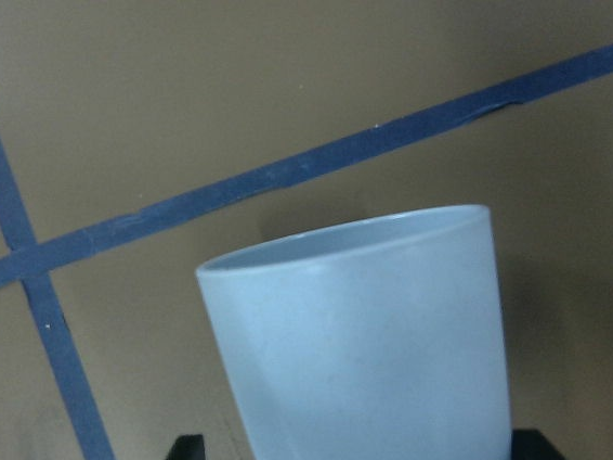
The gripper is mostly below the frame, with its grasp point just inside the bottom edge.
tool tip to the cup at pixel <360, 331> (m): 0.06
